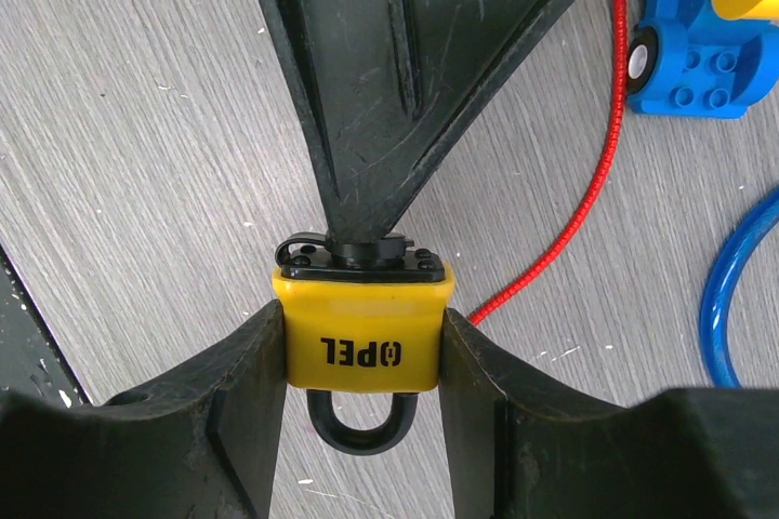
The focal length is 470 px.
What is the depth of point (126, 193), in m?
0.24
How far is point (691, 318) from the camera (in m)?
0.26
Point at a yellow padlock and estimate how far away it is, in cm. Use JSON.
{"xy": [362, 327], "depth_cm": 12.4}
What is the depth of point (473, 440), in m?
0.09
